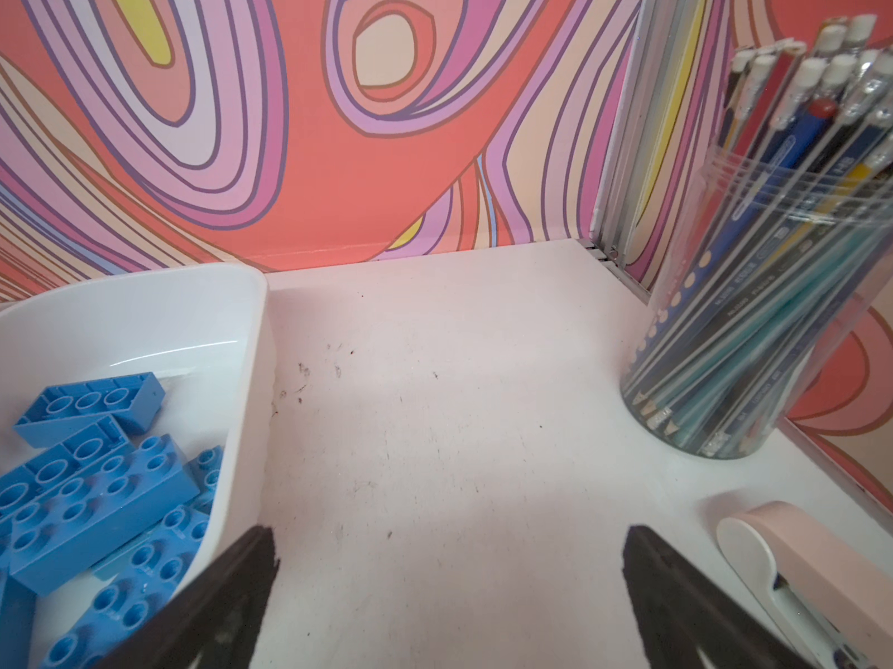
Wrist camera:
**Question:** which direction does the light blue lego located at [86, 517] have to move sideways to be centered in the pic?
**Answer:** Right

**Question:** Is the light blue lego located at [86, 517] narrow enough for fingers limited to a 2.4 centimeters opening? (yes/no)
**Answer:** No

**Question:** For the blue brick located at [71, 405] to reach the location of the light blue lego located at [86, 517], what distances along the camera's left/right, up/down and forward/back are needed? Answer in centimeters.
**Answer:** Right by 6.7 centimeters, down by 3.6 centimeters and back by 6.1 centimeters

